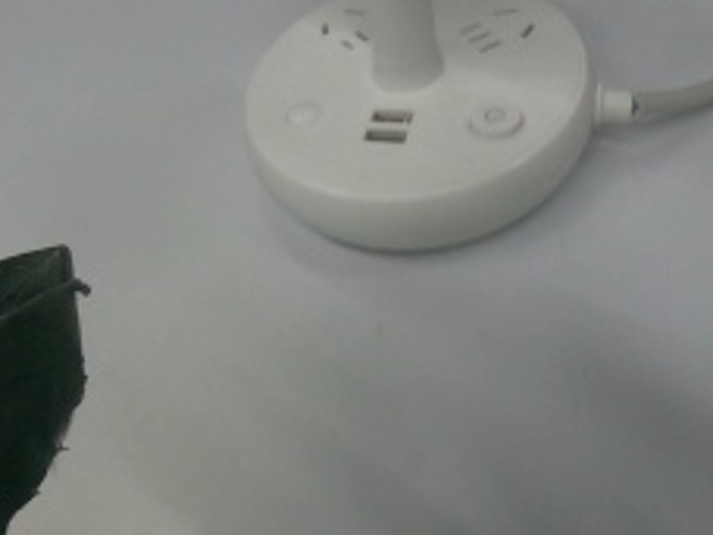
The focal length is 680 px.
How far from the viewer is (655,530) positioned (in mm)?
161

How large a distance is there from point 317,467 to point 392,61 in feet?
0.41

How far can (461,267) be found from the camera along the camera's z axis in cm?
21.2

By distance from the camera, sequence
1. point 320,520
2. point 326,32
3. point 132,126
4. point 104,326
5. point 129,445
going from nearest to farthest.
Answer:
point 320,520 < point 129,445 < point 104,326 < point 326,32 < point 132,126

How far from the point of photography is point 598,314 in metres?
0.20

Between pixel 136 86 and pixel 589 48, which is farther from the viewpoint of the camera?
pixel 136 86

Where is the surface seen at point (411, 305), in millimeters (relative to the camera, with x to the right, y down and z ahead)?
(16, 11, 208)

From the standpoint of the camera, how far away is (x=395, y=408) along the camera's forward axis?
18.9 cm

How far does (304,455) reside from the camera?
186mm

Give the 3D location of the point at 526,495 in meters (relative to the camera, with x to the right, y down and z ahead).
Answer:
(0.042, 0.056, 0.170)

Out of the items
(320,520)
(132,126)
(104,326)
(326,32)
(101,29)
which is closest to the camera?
(320,520)

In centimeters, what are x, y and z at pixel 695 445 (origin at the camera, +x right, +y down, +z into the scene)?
(8.3, 4.3, 17.0)

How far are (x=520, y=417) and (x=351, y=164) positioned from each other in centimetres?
8.7

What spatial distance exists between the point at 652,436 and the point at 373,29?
138mm

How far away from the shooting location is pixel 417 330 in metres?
0.20

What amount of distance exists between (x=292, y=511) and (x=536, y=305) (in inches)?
3.51

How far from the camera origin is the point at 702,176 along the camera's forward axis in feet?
0.71

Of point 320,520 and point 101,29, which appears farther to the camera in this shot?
point 101,29

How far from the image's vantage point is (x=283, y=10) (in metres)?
0.31

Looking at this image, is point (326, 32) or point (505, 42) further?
point (326, 32)

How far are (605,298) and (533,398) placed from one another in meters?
0.04

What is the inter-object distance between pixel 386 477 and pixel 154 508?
63mm

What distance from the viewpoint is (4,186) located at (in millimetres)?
275
